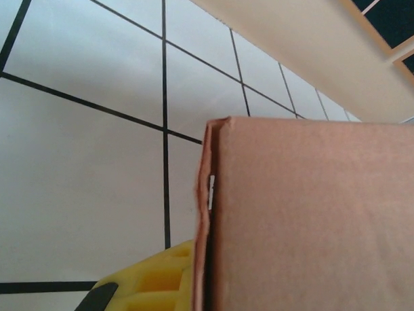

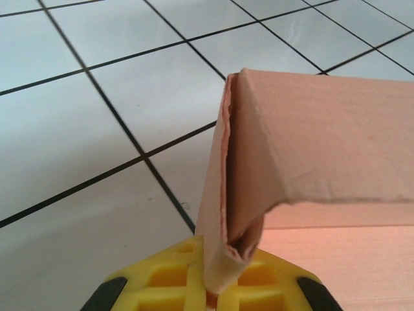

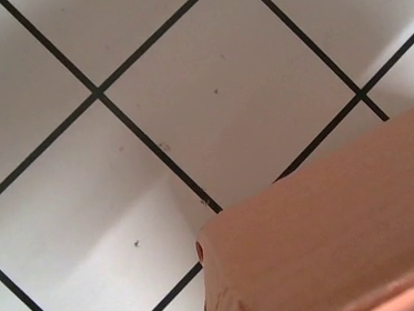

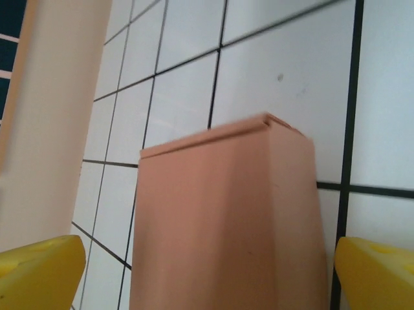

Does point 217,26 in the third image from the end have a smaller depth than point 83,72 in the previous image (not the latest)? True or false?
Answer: False.
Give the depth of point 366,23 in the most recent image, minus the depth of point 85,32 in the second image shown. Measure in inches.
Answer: -4.5 inches.
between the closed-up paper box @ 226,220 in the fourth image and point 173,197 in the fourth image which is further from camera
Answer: Point 173,197 in the fourth image.
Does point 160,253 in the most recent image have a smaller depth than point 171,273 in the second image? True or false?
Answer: False.
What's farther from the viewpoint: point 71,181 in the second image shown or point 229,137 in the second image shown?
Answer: Point 71,181 in the second image shown.
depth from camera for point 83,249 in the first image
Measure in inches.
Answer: 4.9 inches.
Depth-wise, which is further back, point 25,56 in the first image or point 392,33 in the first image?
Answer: Point 392,33 in the first image.
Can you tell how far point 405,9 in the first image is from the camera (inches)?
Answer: 15.4 inches.
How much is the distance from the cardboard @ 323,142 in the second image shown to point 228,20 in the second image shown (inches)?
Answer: 10.9 inches.
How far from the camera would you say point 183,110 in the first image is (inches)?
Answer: 8.4 inches.
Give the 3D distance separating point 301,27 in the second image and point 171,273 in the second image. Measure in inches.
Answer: 12.6 inches.
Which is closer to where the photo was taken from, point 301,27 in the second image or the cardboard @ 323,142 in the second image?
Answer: The cardboard @ 323,142 in the second image.
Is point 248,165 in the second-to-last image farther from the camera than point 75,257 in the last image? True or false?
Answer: True.
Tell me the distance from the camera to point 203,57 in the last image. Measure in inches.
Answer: 8.6 inches.
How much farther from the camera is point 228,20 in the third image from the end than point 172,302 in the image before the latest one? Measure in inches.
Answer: 2.5 inches.
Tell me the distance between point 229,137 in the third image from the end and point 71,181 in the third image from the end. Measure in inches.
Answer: 4.9 inches.
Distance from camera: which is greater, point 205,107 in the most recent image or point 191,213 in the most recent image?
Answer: Point 205,107 in the most recent image.
